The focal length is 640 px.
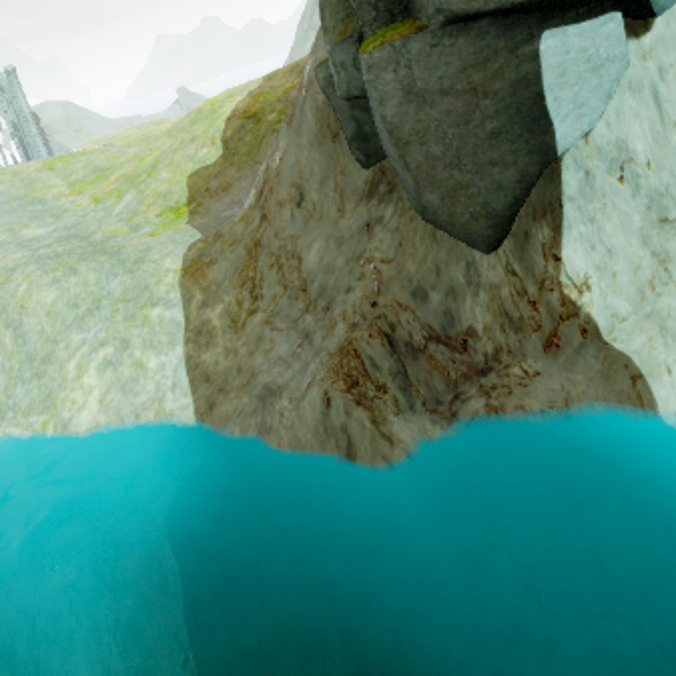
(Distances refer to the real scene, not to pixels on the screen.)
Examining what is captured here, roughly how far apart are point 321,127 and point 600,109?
7.18 m

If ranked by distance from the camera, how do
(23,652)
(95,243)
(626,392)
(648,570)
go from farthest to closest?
(95,243)
(23,652)
(626,392)
(648,570)

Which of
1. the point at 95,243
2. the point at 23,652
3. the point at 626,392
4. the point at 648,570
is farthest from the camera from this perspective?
the point at 95,243

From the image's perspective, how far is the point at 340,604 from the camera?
15.6 meters

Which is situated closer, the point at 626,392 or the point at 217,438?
the point at 626,392

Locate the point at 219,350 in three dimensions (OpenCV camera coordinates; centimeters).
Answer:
(-353, 28, 1880)

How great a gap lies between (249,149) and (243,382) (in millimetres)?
13205

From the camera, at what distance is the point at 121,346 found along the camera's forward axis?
19.9 meters

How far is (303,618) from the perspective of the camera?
1590cm

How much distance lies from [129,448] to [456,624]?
364 inches

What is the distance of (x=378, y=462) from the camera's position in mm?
14594

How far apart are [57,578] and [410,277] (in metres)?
11.9

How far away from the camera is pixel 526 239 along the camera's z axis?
15151 millimetres

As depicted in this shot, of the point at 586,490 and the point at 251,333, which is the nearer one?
the point at 586,490

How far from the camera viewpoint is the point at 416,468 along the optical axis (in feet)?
48.2

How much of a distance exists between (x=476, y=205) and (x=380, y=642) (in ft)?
31.1

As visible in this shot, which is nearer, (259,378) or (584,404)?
(584,404)

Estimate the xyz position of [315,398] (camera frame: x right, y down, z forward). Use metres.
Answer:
(-0.60, 1.26, 15.15)

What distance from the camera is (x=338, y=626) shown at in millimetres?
15672

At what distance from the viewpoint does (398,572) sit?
1485 centimetres

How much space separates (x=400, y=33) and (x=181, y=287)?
10825 millimetres

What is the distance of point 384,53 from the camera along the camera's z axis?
1289 cm

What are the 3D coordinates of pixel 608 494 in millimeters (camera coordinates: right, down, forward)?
(4918, 2760, 14007)
